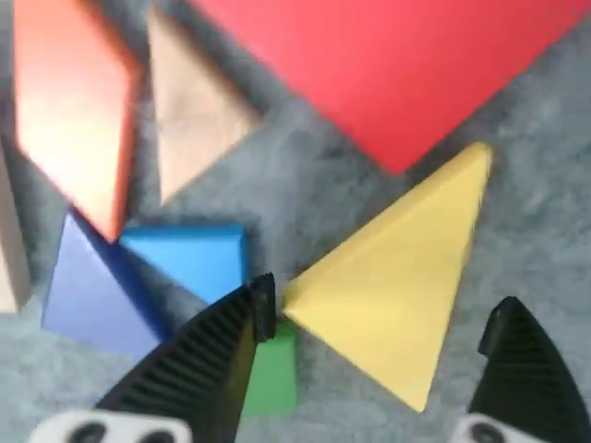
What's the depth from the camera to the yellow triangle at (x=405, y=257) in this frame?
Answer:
The depth is 10.4 centimetres.
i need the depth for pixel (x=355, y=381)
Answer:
Approximately 14.8 centimetres.
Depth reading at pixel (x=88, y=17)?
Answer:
8.9 centimetres from the camera.
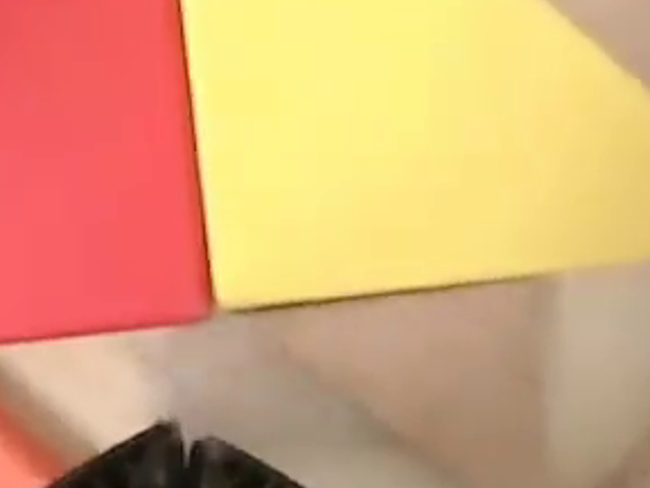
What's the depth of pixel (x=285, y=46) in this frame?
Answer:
The depth is 11.0 centimetres.
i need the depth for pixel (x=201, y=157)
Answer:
Approximately 11.0 centimetres.
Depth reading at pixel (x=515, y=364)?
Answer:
12.5 centimetres from the camera.
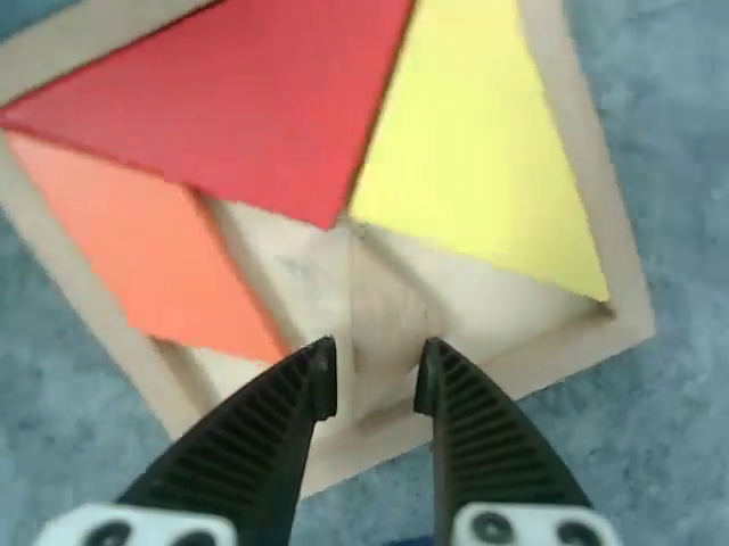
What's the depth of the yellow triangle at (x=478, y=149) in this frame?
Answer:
The depth is 11.0 centimetres.
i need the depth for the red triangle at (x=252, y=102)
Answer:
Approximately 10.1 centimetres.
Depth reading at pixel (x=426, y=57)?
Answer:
10.3 centimetres from the camera.
